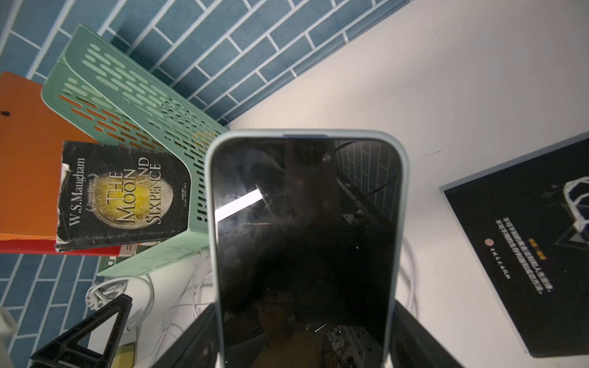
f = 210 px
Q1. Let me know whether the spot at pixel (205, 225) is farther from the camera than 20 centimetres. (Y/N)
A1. Y.

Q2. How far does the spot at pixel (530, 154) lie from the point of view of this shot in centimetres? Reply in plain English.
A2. I'd estimate 21.7 centimetres.

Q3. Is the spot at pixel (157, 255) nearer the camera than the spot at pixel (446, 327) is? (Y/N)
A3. N.

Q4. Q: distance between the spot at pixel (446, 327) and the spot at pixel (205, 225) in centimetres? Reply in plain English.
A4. Close to 35.7 centimetres.

